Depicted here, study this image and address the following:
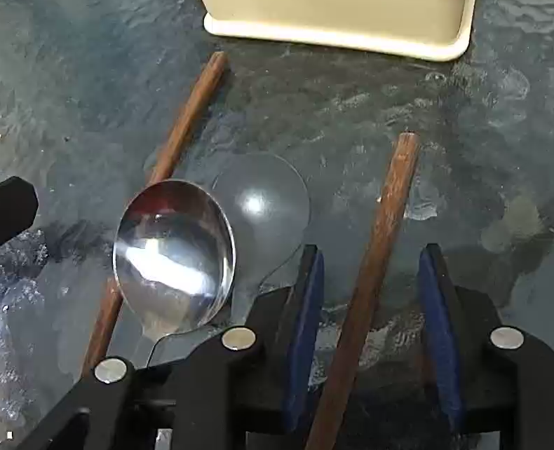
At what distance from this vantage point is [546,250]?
0.12 m

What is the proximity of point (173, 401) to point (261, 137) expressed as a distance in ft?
0.39

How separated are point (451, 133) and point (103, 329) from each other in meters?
0.15

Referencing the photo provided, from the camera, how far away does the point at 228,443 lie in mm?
62

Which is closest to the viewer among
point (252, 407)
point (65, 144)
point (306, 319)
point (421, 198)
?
point (252, 407)

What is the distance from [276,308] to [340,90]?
0.360ft

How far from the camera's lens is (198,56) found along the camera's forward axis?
0.20 m

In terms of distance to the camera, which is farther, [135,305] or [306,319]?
[135,305]

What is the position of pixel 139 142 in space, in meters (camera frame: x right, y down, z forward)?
(-0.063, -0.034, 0.187)

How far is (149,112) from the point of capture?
0.19m

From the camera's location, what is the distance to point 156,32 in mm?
225

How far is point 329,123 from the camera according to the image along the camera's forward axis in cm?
16.7

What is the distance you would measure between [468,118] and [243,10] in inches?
4.64

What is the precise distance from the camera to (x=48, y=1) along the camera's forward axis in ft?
0.97

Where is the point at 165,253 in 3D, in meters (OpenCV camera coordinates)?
(-0.035, 0.009, 0.130)

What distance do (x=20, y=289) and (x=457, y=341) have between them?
17.4cm

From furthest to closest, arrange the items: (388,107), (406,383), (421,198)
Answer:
(388,107) > (421,198) > (406,383)

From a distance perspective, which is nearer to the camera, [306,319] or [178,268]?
[306,319]

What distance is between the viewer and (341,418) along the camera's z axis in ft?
0.38

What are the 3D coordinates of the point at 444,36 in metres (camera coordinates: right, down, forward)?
(0.069, -0.078, 0.158)

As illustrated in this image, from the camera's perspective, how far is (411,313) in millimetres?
128

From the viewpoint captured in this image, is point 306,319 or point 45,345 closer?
point 306,319
